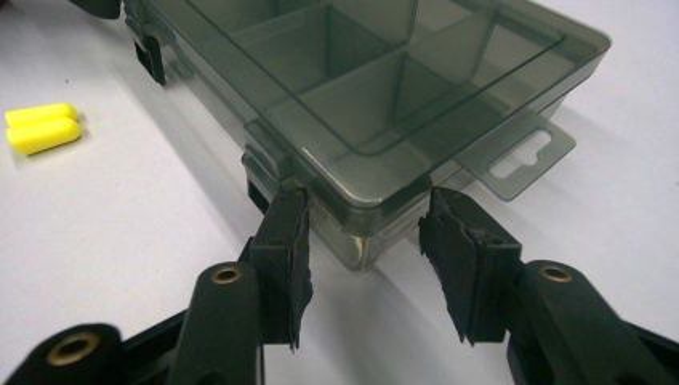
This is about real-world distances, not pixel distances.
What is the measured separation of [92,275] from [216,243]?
0.145ft

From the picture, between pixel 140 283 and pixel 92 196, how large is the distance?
0.049m

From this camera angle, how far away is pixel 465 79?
124 millimetres

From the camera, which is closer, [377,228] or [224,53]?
[377,228]

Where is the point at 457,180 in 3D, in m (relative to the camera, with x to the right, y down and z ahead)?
(0.038, -0.004, 0.112)

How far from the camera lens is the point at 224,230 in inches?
5.37

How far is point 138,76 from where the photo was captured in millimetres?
192

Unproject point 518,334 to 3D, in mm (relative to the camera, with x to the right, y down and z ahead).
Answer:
(33, 26, 64)

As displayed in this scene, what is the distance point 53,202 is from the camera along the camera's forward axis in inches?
5.60

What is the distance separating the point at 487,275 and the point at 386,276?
0.061 meters

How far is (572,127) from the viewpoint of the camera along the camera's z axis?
0.574ft

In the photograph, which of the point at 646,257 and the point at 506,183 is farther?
the point at 646,257

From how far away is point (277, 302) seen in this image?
0.231 ft

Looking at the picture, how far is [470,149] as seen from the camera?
4.05 inches

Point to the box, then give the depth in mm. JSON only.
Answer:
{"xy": [385, 79], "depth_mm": 117}

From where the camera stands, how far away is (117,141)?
0.534 ft

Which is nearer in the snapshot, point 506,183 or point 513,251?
point 513,251

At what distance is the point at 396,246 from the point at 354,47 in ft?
0.271
